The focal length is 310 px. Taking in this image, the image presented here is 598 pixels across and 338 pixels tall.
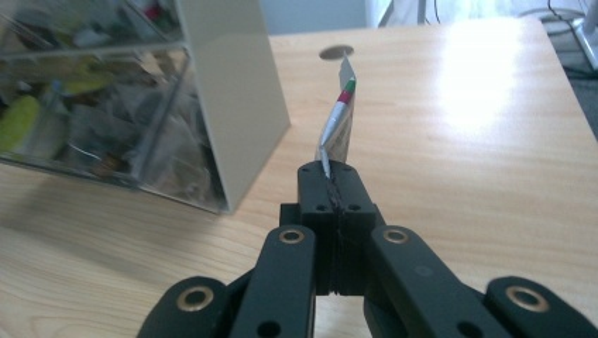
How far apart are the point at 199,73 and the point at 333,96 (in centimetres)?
18.7

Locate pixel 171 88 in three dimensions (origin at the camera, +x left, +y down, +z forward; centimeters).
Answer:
(7.9, -5.0, 18.9)

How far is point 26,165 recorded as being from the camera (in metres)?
0.223

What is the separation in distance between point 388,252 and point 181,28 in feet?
0.597

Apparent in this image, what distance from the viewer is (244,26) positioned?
237 mm

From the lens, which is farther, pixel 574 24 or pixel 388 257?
pixel 574 24

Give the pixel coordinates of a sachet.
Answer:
(339, 123)

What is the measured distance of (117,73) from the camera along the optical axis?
276 mm

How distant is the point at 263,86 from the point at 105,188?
0.196m

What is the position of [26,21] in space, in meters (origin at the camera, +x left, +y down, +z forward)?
(0.226, -0.122, 0.253)

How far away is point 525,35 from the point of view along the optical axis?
0.364 m

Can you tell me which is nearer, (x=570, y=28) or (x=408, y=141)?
(x=408, y=141)

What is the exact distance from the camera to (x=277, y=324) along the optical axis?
48mm

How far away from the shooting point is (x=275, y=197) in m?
0.253

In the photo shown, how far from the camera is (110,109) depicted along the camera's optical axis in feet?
0.850

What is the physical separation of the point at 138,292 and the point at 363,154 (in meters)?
0.204

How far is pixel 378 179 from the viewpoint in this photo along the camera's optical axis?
0.804ft

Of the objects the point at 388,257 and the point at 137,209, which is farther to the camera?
the point at 137,209
